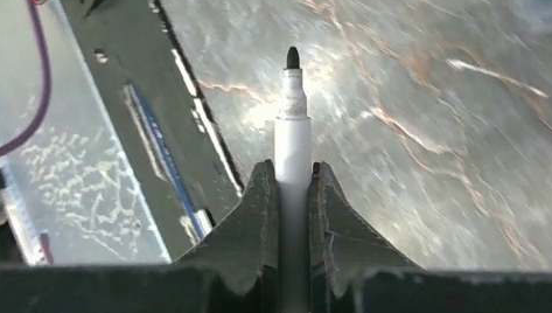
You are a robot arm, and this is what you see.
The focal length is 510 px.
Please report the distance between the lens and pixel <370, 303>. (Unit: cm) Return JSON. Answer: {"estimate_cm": 3.3}
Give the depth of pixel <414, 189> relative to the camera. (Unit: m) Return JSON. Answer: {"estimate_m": 0.197}
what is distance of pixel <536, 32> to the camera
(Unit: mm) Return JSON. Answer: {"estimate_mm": 144}
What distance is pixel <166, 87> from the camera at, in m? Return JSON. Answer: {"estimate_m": 0.314}
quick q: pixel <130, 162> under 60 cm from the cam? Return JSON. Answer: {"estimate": true}
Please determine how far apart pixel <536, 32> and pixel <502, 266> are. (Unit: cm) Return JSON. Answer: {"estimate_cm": 8.4}
